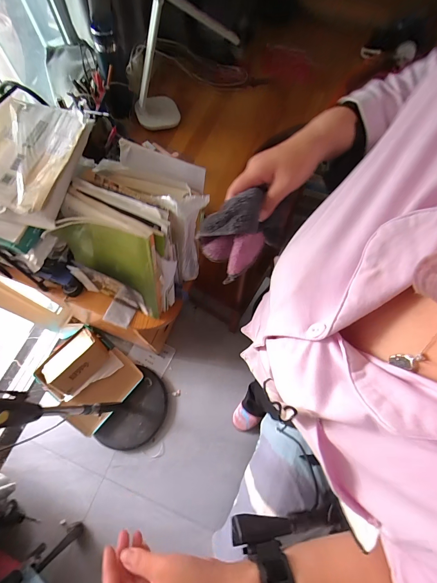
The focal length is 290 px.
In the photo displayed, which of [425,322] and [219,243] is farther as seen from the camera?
[219,243]

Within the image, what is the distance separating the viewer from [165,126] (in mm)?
960

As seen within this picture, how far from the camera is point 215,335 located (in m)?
1.546

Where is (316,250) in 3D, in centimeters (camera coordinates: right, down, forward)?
(8.8, -3.7, 25.6)

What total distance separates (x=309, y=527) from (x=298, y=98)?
1.401 m

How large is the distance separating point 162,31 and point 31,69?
690 millimetres

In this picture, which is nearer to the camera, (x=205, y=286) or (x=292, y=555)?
(x=292, y=555)

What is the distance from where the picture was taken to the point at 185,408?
4.559 ft

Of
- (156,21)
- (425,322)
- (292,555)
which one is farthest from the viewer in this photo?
(156,21)

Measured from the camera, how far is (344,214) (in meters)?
0.244

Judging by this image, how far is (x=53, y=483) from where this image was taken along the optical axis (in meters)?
1.300

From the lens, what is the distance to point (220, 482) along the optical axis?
130.2cm

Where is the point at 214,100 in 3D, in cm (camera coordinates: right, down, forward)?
(-1.4, -66.2, 99.1)

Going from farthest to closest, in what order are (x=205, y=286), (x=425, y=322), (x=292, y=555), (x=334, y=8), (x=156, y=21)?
(x=205, y=286), (x=334, y=8), (x=156, y=21), (x=292, y=555), (x=425, y=322)

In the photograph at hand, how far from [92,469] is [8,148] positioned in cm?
135.5

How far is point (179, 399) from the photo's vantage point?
4.608 ft

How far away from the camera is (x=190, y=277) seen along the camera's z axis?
0.787 m

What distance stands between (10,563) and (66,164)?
1.219 m

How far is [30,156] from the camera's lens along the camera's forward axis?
0.528m

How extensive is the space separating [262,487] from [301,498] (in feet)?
0.461

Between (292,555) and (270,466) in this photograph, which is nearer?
(292,555)

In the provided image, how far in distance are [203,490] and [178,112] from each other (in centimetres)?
152.7

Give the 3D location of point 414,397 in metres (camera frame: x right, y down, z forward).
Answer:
(0.122, 0.066, 0.178)
